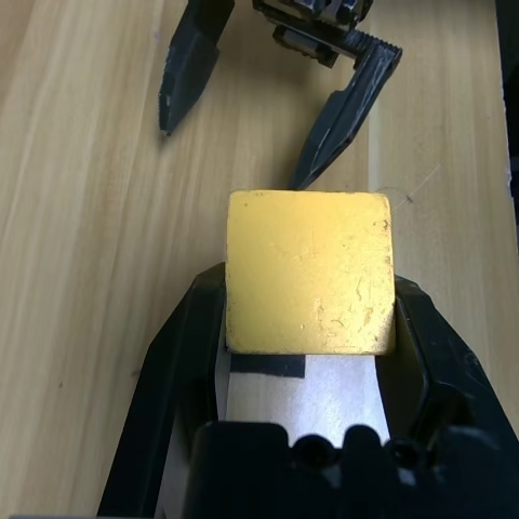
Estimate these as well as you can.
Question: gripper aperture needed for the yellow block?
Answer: around 4.1 centimeters

